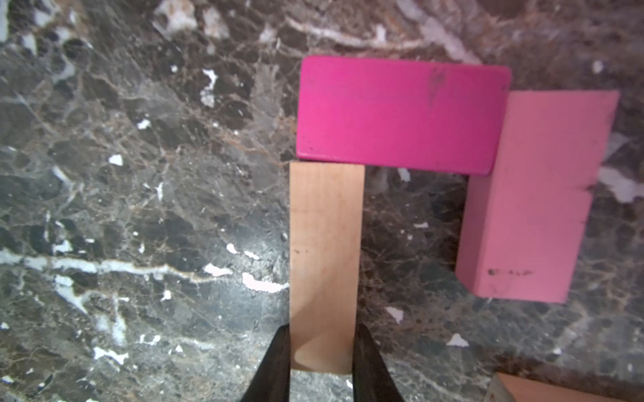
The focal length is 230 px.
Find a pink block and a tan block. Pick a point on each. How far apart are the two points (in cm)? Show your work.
Pink block: pixel (537, 198), depth ~ 6.8 cm
Tan block: pixel (326, 244), depth ~ 7.7 cm
Gap in the image plane ~ 6.5 cm
Depth gap = 7.7 - 6.8 = 0.9 cm
Distance = sqrt(gap in the image plane**2 + depth gap**2) = sqrt(6.5**2 + 0.9**2) = 6.6 cm
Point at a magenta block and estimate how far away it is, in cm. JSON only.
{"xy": [401, 115], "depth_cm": 6.8}
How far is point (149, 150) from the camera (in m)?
0.093
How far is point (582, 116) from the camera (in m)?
0.063
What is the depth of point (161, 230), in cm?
10.0
